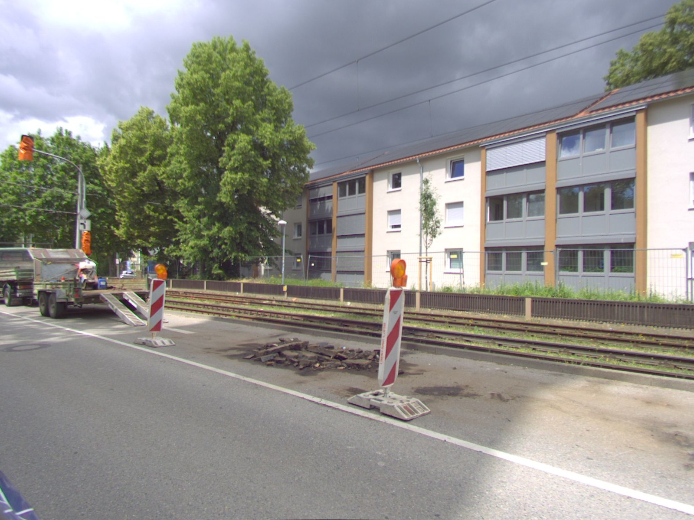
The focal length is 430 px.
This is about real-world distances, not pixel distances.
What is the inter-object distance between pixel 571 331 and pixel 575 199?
39.6 feet

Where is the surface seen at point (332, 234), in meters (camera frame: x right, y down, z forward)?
(-1.15, -1.89, 32.90)

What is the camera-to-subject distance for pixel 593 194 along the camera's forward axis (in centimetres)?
2072

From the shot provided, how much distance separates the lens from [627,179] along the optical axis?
18.3m

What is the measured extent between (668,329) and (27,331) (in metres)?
15.5

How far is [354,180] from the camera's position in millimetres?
31159

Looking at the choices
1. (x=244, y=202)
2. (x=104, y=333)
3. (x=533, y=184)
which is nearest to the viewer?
(x=104, y=333)

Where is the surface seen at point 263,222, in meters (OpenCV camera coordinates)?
(-6.03, -2.64, 30.89)

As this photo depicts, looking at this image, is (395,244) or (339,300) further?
(395,244)

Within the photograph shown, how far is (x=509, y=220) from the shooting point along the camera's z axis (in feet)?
72.6

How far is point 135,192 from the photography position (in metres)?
33.4

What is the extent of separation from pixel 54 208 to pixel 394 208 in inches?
1235

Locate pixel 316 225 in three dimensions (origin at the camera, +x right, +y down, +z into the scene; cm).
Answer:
(-244, -269, 3443)

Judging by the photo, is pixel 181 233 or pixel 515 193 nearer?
pixel 515 193

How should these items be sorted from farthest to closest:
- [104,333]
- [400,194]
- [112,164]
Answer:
[112,164] → [400,194] → [104,333]

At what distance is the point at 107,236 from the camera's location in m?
49.5

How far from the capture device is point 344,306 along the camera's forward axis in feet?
56.4

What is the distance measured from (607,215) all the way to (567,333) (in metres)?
11.0

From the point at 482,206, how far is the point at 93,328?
18.9 metres

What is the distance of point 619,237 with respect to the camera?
1824 cm

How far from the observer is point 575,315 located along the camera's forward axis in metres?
12.2

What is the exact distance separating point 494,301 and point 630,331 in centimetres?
396

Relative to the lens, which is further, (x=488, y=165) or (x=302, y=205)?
(x=302, y=205)
